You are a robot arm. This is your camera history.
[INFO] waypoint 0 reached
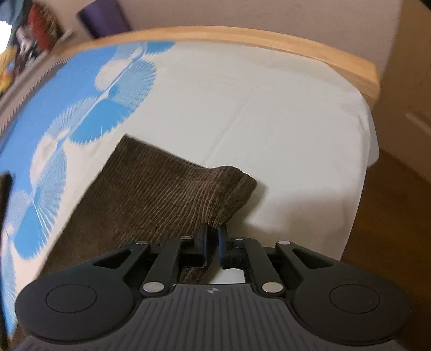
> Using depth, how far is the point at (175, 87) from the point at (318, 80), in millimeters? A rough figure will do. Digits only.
244
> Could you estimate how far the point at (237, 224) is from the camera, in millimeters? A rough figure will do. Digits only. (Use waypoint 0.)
205
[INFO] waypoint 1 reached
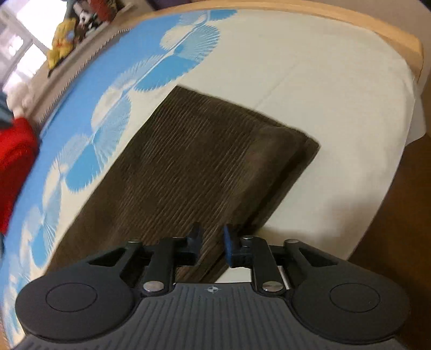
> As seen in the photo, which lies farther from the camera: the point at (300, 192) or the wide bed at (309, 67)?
wide bed at (309, 67)
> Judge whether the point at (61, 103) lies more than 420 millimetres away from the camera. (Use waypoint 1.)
Yes
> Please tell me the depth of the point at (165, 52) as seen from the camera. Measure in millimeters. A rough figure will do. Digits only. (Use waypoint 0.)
406
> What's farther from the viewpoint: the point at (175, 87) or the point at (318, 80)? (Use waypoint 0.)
point at (175, 87)
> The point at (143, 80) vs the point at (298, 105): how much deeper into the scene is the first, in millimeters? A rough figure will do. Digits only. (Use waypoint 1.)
207
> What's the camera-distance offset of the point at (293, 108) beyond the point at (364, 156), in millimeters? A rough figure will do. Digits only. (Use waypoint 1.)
59
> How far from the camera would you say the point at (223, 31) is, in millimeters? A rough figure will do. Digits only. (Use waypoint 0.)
376
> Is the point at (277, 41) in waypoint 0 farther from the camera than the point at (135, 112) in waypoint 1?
No
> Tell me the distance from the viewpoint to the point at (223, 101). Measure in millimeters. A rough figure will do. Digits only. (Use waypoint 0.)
290
